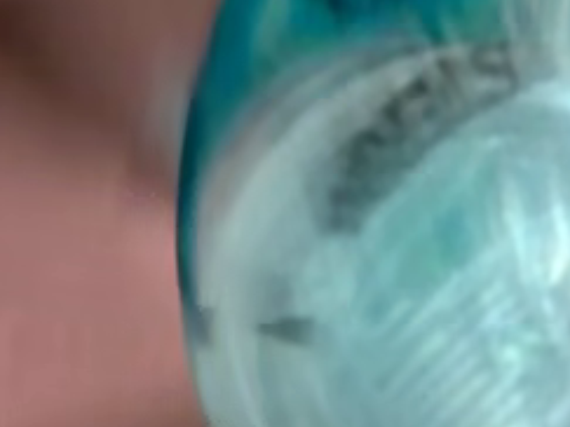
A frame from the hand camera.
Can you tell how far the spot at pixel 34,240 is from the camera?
22.0cm

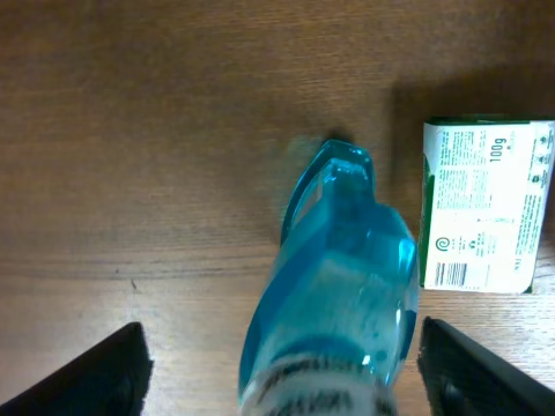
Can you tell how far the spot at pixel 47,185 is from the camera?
23.8cm

